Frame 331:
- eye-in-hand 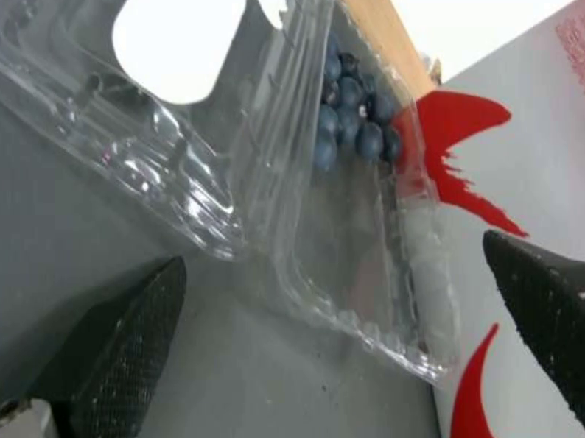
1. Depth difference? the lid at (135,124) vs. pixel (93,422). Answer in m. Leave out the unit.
0.056
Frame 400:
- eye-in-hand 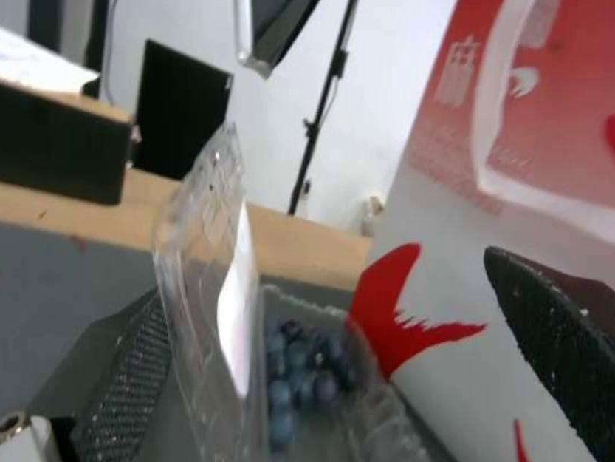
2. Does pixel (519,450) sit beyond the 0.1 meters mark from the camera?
Yes
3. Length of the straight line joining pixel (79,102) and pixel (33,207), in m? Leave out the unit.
0.098
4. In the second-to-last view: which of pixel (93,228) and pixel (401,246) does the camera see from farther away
pixel (401,246)
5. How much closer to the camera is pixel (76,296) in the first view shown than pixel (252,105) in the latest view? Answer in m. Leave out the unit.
2.596
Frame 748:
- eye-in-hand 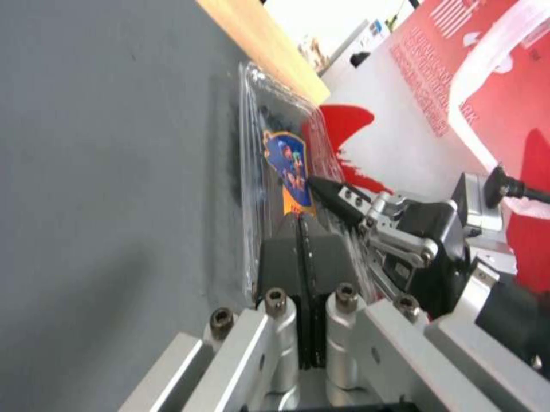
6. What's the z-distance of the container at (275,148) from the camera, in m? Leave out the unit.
0.271
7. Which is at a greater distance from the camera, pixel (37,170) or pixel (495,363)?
pixel (37,170)
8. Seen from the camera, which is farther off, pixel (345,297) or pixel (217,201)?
pixel (217,201)
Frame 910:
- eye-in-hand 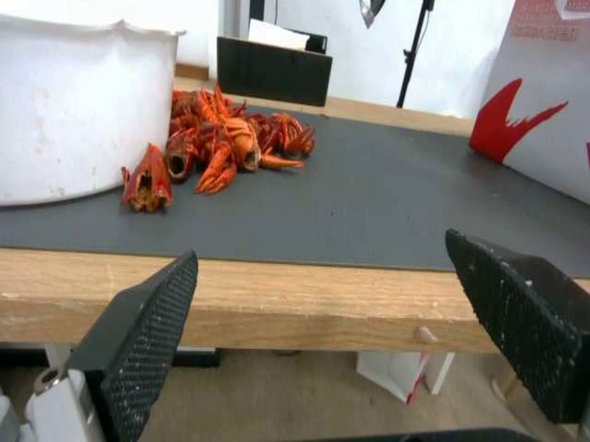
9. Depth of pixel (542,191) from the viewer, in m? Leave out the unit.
0.405
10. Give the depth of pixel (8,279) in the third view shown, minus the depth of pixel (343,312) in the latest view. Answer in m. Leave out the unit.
-0.064
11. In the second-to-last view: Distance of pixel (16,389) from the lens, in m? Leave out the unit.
0.097
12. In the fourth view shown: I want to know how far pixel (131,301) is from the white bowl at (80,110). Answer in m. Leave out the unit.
0.148
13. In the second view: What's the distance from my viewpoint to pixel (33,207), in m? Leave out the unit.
0.345
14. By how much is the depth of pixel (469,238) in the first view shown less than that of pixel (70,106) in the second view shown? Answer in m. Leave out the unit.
0.128
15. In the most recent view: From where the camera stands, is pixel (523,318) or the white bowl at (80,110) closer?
pixel (523,318)
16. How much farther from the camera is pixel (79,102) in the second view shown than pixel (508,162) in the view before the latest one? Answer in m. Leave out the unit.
0.153
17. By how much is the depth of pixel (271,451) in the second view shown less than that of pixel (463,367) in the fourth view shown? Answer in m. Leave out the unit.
1.049
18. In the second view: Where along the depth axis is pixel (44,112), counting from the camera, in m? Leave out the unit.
0.368
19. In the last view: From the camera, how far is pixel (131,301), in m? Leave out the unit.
0.085
